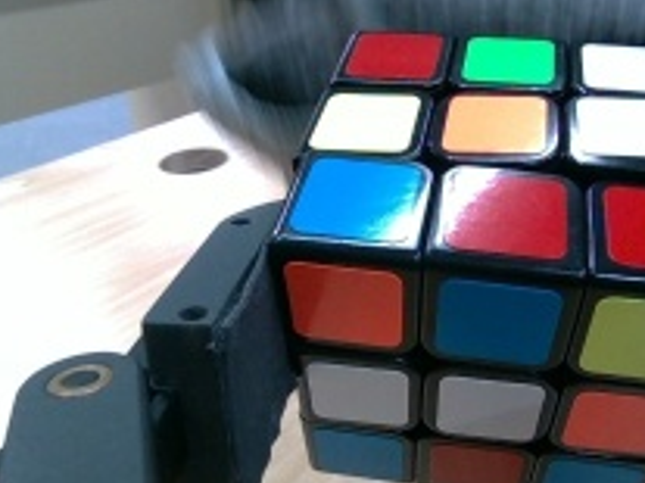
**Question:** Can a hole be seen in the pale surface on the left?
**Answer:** Yes, there is a dark round hole in the pale surface.

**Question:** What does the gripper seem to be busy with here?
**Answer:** It seems to be grasping or handling a colourful cube.

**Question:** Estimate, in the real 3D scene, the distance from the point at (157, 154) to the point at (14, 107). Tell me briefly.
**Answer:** Straight line: 125.9 cm.

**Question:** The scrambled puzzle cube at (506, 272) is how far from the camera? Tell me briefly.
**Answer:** Somewhere near 8.2 cm.

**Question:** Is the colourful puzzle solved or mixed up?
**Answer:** Mixed up

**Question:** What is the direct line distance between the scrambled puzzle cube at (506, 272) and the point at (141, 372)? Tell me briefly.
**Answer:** 4.4 cm

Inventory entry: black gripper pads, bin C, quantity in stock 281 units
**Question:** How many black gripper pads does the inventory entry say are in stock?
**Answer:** The entry lists 281 units in stock.

